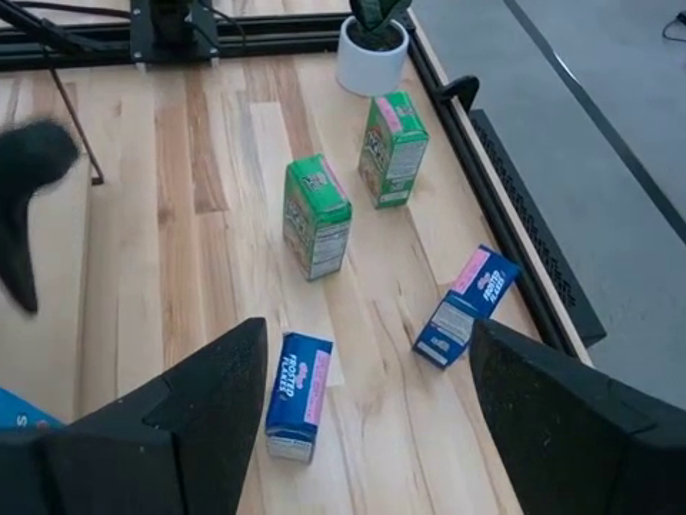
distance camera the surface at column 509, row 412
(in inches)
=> 3.4 in
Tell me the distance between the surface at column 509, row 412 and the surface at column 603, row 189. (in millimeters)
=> 2194 mm
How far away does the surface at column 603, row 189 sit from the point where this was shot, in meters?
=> 1.979 m
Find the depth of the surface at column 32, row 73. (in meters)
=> 0.654 m
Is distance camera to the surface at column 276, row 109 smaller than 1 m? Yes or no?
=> Yes
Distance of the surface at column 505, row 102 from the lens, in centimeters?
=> 222.0 cm
